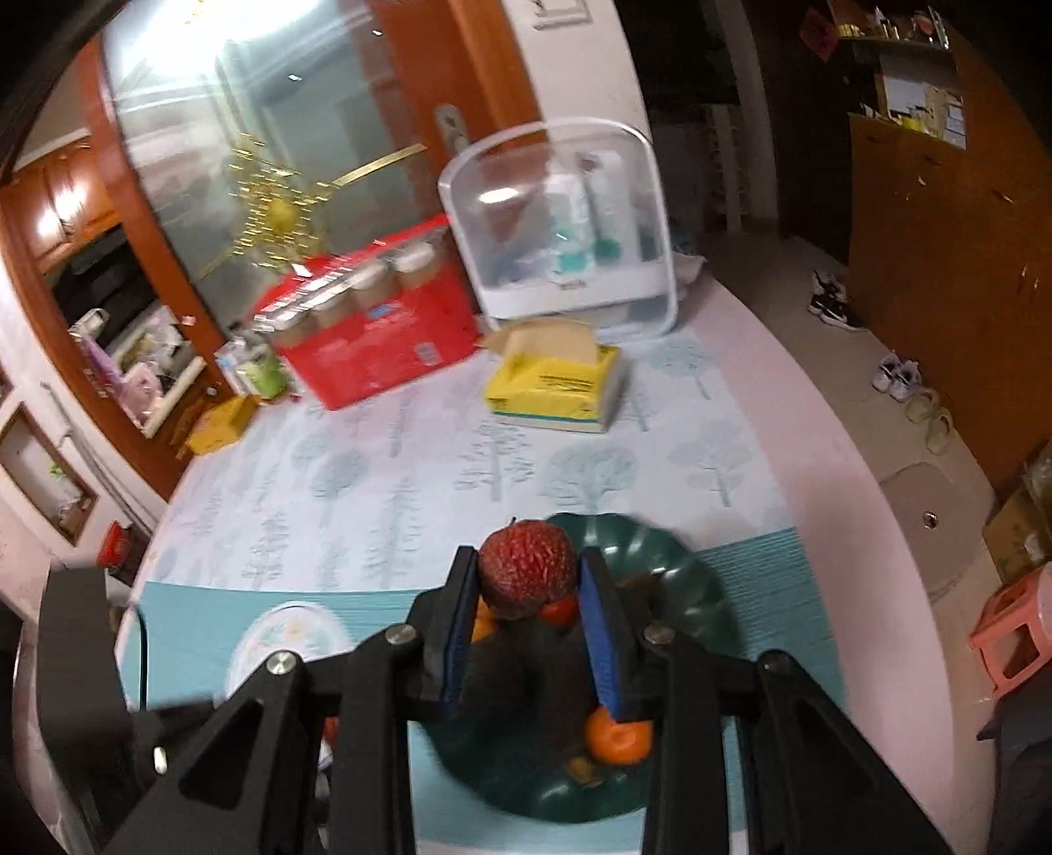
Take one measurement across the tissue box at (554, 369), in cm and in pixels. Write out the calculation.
Physical size ≈ 11.0 cm
Opposite edges: (548, 422), (561, 318)
Size in pixels = √((561 - 548)² + (422 - 318)²) = 105 px
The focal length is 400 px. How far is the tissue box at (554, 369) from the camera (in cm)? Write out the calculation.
Distance from the camera = focal length · physical size / size in pixels = 400 · 11.0 / 105 = 41.9 cm
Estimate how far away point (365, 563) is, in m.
0.39
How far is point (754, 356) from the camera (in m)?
0.43
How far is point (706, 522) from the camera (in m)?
0.32
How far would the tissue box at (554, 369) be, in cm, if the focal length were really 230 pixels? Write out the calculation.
Distance from the camera = focal length · physical size / size in pixels = 230 · 11.0 / 105 = 24.1 cm
